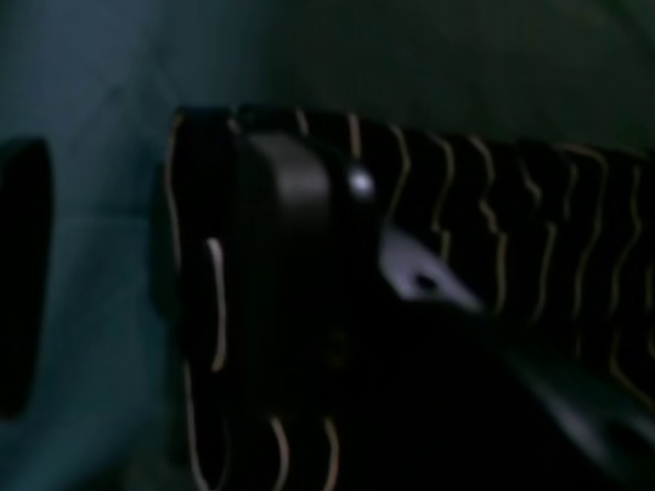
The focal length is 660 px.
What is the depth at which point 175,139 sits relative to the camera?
0.26 metres

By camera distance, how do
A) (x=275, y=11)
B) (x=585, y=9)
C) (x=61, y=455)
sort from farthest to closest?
(x=585, y=9)
(x=275, y=11)
(x=61, y=455)

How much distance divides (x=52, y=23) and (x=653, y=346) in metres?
0.34

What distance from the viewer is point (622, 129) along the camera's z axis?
1.470ft

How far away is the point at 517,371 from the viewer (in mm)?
73

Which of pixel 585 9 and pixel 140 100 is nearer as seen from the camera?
pixel 140 100

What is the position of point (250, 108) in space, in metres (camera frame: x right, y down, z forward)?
(-0.031, -0.055, 0.266)

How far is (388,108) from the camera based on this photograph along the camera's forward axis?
0.34 metres

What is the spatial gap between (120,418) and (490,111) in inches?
10.11

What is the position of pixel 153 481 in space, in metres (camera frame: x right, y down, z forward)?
(-0.064, 0.088, 0.239)

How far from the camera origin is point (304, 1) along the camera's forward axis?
1.052 feet

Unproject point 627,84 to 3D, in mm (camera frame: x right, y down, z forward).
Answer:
(177, -99, 459)

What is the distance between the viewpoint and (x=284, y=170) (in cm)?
9.6

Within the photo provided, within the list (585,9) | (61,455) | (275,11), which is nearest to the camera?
(61,455)

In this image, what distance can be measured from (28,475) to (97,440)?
0.089 feet

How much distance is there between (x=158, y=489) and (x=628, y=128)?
0.36m

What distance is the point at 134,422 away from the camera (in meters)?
0.24

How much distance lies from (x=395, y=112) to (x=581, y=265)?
0.374 ft

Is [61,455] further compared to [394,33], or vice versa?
[394,33]

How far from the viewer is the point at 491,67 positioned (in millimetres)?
390

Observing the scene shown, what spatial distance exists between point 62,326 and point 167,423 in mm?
55

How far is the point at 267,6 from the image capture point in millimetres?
307

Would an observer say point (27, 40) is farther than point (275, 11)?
No
